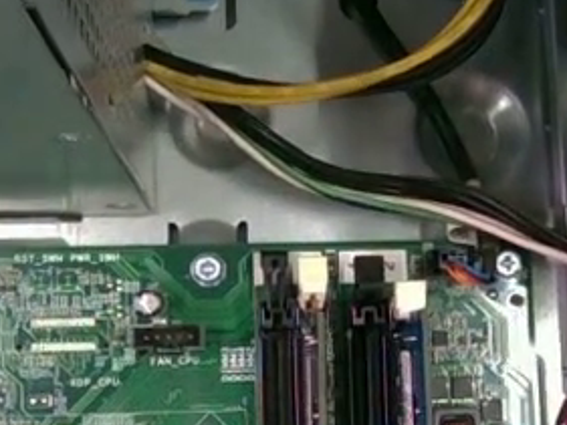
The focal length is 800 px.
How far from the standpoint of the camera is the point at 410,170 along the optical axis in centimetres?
20.9

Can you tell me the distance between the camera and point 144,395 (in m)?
0.185

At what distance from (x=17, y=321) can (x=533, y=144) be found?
138 mm

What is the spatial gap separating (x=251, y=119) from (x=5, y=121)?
7.7 centimetres

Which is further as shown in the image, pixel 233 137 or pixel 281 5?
pixel 281 5

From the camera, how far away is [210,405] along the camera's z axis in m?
0.186

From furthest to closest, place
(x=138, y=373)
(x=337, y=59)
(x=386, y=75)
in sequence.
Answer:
(x=337, y=59) > (x=138, y=373) > (x=386, y=75)

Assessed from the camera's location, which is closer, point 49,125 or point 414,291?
point 49,125

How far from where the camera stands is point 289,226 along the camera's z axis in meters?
0.203

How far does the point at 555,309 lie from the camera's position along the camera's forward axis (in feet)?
0.666

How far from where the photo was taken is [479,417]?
18.4cm

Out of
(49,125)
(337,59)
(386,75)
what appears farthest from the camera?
(337,59)

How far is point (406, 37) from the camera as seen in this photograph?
0.216 metres

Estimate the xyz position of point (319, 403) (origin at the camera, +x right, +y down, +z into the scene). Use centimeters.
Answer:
(0.8, 4.2, 17.1)

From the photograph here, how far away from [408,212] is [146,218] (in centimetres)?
6.5

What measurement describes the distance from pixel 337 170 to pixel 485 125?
0.153 ft

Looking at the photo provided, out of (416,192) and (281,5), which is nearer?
(416,192)

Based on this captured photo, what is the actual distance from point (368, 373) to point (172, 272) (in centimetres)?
5.2

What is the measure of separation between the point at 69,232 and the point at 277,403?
6.7 centimetres

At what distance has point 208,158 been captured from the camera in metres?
0.205

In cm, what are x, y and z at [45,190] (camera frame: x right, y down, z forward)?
(-5.0, -0.5, 16.9)

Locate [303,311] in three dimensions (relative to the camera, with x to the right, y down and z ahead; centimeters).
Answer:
(0.4, 2.2, 17.4)

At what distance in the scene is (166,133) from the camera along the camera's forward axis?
0.676ft
